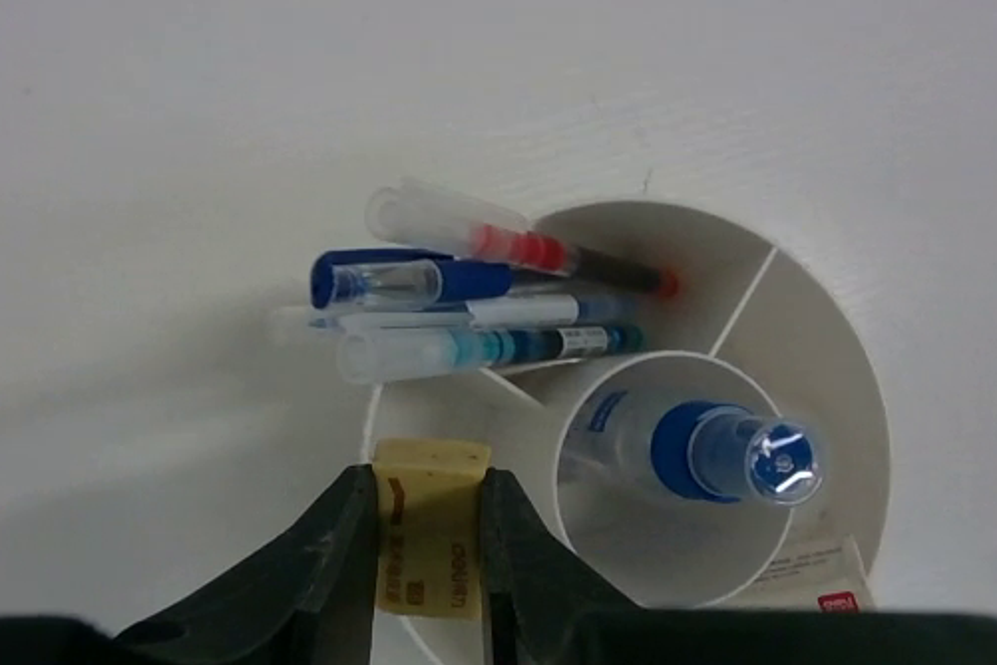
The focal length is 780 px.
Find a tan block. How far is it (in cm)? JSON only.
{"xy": [428, 510], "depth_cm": 14.0}
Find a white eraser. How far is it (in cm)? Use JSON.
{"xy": [820, 580], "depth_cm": 20.3}
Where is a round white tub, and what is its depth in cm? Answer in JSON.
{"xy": [830, 361], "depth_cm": 21.6}
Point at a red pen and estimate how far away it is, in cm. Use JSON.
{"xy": [512, 247], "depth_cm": 18.9}
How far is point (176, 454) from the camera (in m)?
0.281
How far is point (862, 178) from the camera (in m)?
0.311
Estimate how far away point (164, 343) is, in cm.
28.0
